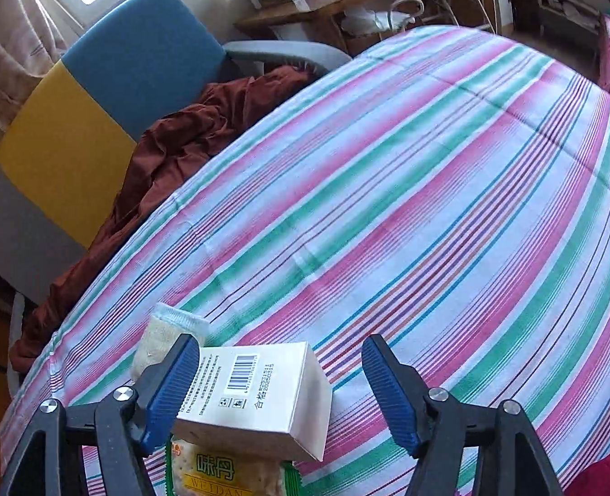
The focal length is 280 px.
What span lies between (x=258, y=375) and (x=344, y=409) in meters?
0.064

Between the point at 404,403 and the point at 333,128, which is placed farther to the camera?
the point at 333,128

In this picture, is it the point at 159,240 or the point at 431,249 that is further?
the point at 159,240

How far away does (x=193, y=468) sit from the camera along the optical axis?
5.31 inches

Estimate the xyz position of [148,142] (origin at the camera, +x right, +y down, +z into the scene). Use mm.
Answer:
(-277, -196, 419)

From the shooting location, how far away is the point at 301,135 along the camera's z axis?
286mm

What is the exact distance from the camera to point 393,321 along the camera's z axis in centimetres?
16.5

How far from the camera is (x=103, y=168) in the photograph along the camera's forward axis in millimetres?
636

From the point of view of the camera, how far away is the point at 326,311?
0.185 m

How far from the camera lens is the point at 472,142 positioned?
204 mm

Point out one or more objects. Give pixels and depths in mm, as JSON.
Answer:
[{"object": "white box", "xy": [255, 399], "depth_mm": 113}, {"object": "cracker packet", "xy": [232, 483], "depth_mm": 123}]

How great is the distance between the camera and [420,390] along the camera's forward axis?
74 millimetres

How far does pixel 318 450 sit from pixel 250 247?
16.9 centimetres

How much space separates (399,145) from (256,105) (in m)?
0.314

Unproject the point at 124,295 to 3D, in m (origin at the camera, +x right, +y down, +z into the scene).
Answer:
(-0.209, 0.054, 0.272)

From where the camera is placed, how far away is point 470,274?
0.522 ft

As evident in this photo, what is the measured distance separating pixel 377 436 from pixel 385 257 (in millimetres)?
118

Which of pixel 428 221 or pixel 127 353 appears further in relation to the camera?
pixel 127 353
